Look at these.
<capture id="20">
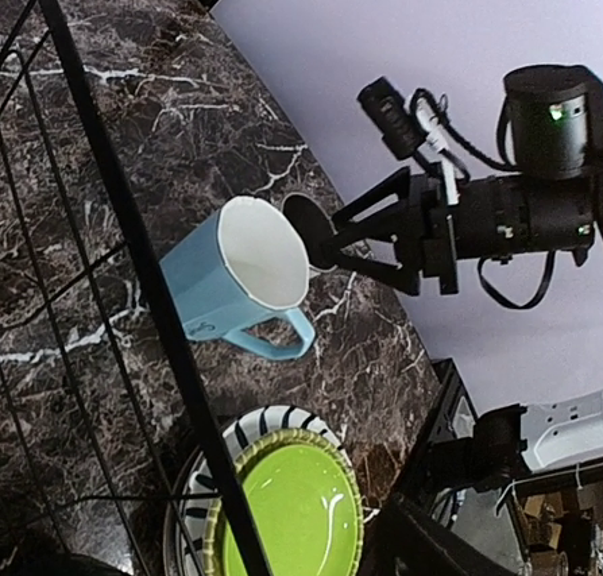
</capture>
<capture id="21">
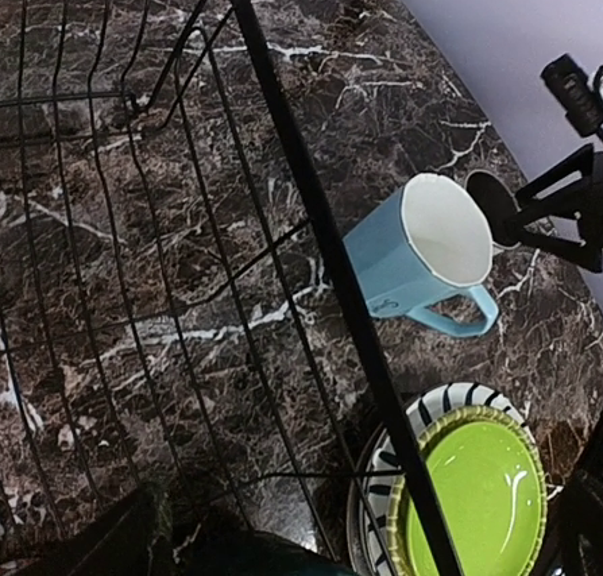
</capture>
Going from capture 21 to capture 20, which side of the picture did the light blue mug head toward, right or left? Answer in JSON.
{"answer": "left"}
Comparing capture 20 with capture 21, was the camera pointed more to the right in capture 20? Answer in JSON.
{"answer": "yes"}
